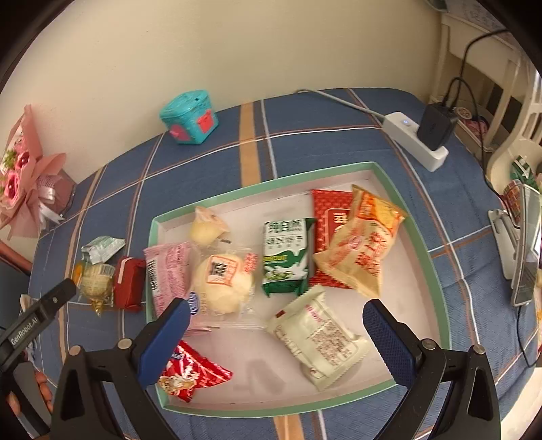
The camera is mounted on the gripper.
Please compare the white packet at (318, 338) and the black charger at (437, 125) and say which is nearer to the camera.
Should be the white packet.

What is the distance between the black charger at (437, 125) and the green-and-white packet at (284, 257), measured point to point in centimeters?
Estimated: 27.0 cm.

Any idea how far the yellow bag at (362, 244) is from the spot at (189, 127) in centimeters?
Around 32.3 cm.

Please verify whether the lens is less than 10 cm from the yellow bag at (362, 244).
no

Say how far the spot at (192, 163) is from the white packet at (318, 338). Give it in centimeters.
Around 31.0 cm.

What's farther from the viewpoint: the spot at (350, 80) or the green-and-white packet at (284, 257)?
It's the spot at (350, 80).

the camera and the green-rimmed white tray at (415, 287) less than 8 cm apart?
no

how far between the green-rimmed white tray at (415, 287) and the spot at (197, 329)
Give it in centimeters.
Roughly 22.3 cm.

